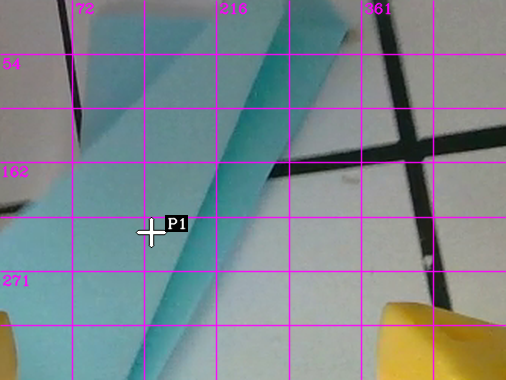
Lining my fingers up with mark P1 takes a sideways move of 10mm to the left.
